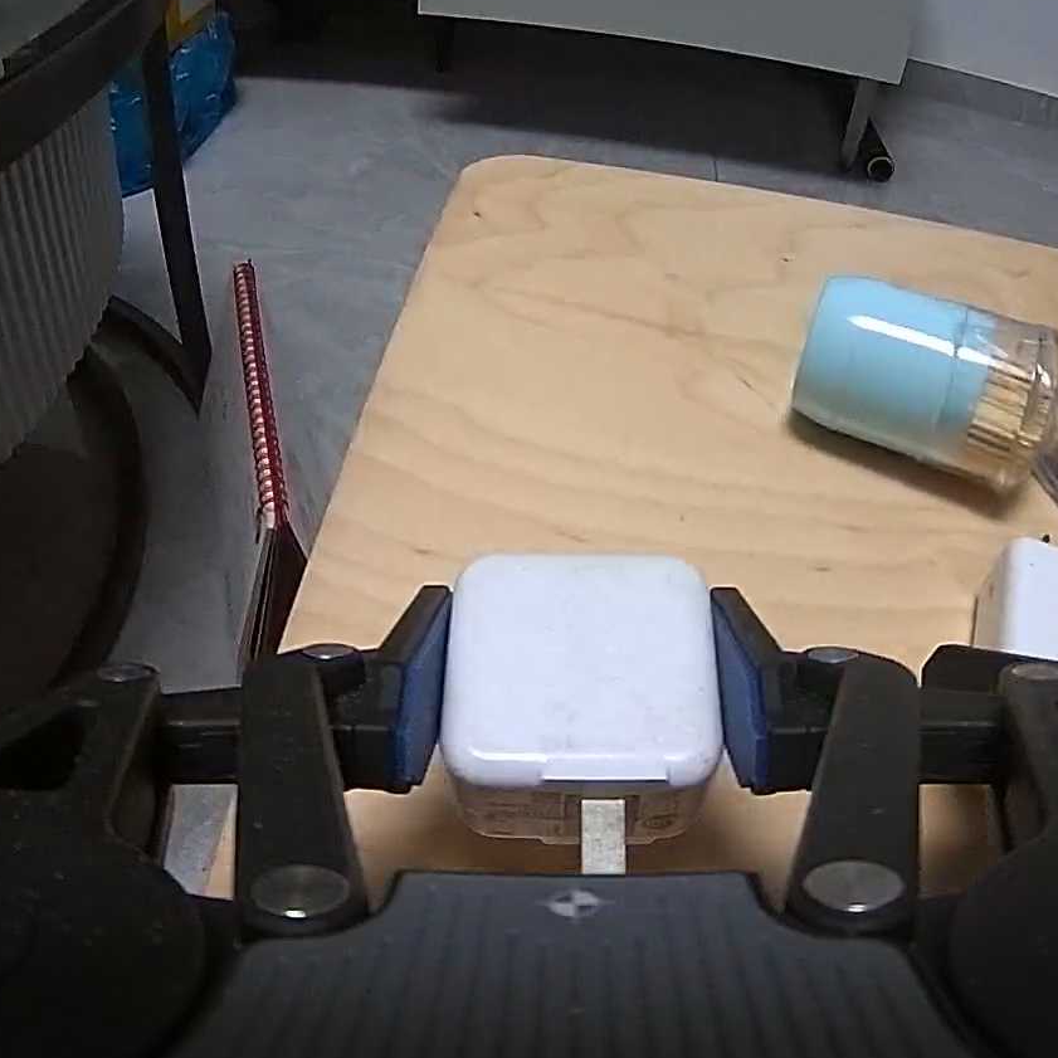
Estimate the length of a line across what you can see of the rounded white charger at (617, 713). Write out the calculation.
Actual size ≈ 3.4 cm
Opposite edges: (442, 713), (720, 713)
Size in the image = 720 − 442 = 278 px
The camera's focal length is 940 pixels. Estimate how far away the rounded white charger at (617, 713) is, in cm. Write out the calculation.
Depth = focal length × actual size ÷ size in the image = 940 × 3.4 ÷ 278 = 11.5 cm
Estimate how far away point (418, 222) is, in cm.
98.6
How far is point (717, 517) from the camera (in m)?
0.222
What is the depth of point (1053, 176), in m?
1.328
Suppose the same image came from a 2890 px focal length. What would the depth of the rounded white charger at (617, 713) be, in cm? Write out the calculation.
Depth = focal length × actual size ÷ size in the image = 2890 × 3.4 ÷ 278 = 35.3 cm
